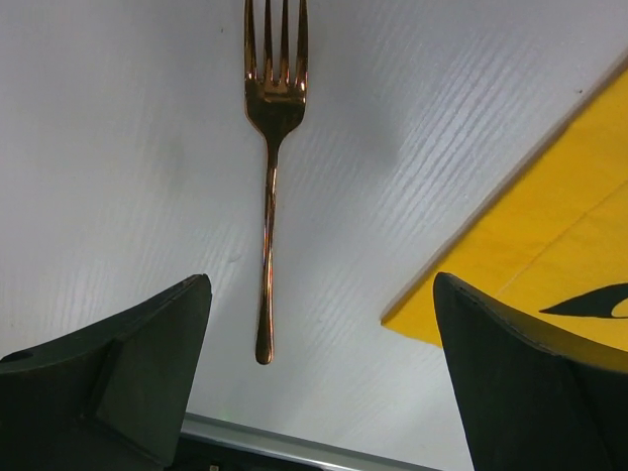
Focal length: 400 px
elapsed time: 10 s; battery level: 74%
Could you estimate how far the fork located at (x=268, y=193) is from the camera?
0.179 metres

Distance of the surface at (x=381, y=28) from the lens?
0.138 metres

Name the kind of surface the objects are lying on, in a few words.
A plain, pale grey-white flat surface

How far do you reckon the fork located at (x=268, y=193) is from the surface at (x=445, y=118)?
0.082 metres

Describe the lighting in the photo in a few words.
Dim, soft, slightly uneven light

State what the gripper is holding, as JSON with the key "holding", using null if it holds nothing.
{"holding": null}

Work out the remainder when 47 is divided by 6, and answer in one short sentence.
The remainder is 5.

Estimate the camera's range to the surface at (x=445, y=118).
0.157 metres

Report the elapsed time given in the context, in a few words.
10 s

